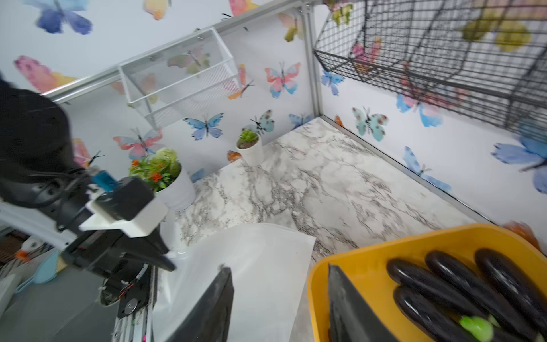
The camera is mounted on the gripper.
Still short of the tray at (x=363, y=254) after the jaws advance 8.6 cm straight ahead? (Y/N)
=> Y
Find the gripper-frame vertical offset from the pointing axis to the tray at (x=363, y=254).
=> It's 19.8 cm down.
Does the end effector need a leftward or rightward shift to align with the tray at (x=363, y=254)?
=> From what I can see, right.
